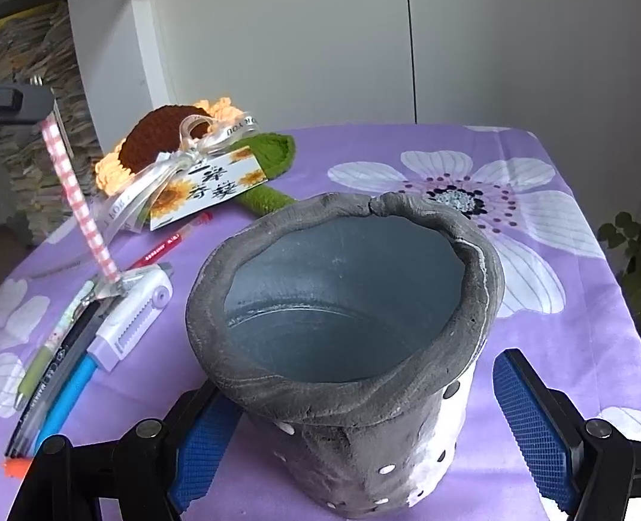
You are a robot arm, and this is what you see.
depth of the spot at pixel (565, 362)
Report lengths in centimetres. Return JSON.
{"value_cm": 14.8}
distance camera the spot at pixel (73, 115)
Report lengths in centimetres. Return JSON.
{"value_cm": 86.6}
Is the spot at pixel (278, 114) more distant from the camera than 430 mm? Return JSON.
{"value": true}
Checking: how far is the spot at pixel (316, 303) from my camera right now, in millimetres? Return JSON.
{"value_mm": 126}
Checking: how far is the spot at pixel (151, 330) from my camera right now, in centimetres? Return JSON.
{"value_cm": 22.0}
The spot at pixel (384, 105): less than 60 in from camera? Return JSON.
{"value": true}
